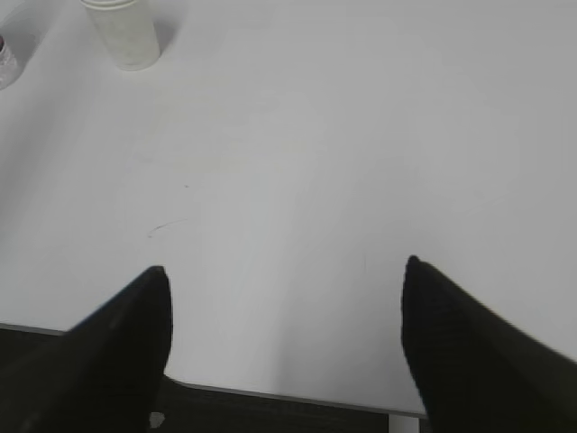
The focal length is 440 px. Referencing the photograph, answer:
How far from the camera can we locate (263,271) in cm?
36.0

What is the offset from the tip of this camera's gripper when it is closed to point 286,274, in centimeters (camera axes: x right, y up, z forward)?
(-0.2, -3.5, 23.7)

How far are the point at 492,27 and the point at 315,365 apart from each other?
1.450 ft

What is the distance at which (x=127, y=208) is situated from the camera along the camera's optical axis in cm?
39.7

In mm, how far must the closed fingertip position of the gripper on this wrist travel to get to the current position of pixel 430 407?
44

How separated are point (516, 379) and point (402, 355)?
27.1 centimetres

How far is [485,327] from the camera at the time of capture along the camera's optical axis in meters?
0.09

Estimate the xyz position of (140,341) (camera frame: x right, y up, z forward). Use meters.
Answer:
(-0.033, -0.031, 0.097)

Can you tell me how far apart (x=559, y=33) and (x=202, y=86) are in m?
0.41

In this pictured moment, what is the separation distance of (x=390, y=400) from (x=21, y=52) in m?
0.54

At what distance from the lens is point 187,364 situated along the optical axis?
0.32 metres

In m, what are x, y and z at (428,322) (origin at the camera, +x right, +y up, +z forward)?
(0.031, -0.028, 0.101)

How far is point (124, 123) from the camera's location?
45.5 cm

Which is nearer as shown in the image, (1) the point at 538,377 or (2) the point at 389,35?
(1) the point at 538,377

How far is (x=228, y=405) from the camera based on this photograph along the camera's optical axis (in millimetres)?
333

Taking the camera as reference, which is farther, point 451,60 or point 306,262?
point 451,60

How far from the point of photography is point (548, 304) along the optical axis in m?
0.34

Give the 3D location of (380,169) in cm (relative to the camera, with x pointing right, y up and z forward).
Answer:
(8.4, 2.9, 41.5)

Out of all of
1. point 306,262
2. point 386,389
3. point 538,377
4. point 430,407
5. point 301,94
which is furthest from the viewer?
point 301,94

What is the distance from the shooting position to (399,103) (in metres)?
0.46

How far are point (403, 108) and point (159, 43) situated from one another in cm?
29.3

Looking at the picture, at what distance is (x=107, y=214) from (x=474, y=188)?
12.94 inches

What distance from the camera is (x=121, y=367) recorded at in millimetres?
88

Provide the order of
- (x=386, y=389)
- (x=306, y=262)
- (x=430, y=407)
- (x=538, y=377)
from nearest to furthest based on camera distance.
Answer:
1. (x=538, y=377)
2. (x=430, y=407)
3. (x=386, y=389)
4. (x=306, y=262)

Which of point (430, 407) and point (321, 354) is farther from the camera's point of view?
point (321, 354)

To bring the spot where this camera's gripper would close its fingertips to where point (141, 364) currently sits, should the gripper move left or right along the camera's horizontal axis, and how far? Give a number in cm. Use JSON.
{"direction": "left", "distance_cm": 3.2}

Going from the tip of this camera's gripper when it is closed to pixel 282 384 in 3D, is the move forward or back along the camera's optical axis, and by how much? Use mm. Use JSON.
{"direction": "forward", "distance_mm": 192}
